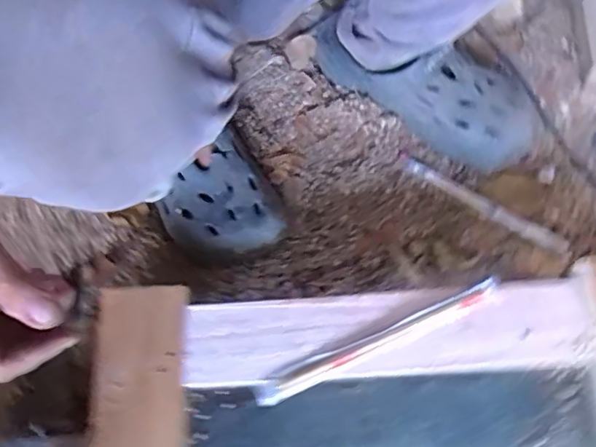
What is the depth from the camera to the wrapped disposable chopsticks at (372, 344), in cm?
47.4
